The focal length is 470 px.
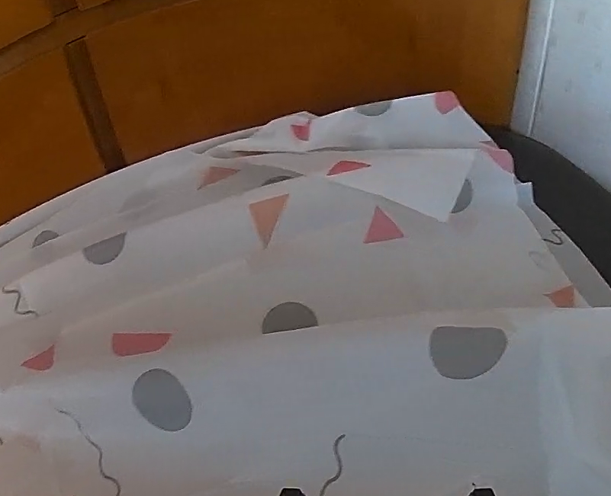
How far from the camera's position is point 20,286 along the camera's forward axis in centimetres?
27.3

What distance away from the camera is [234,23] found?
34.1 centimetres

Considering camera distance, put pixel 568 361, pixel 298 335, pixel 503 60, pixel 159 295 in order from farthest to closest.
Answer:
1. pixel 503 60
2. pixel 159 295
3. pixel 298 335
4. pixel 568 361

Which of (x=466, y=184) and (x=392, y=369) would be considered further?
(x=466, y=184)

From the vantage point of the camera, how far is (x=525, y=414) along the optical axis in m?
0.16

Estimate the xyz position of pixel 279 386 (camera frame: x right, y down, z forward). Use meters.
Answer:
(-0.011, 0.057, 0.190)

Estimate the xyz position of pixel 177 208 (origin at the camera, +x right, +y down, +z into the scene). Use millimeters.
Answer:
(-97, -33, 350)

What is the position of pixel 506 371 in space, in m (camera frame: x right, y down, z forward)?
(0.078, 0.046, 0.167)

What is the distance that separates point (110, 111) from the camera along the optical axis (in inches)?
13.85

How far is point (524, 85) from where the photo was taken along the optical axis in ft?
1.45

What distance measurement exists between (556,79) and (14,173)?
49.4 cm

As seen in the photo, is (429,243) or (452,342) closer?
(452,342)

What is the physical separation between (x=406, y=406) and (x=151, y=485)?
128 mm

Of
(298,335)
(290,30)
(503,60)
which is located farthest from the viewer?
(503,60)

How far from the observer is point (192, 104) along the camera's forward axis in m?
0.37

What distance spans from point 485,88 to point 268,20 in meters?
0.23

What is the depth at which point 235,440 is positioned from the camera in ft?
0.64

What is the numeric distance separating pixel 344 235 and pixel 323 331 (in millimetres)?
108

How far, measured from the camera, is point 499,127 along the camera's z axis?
460mm

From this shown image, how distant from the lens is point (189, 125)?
1.253 feet

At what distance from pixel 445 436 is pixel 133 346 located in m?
0.18

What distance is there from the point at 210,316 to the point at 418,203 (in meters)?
0.14

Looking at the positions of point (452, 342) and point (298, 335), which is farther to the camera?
point (298, 335)
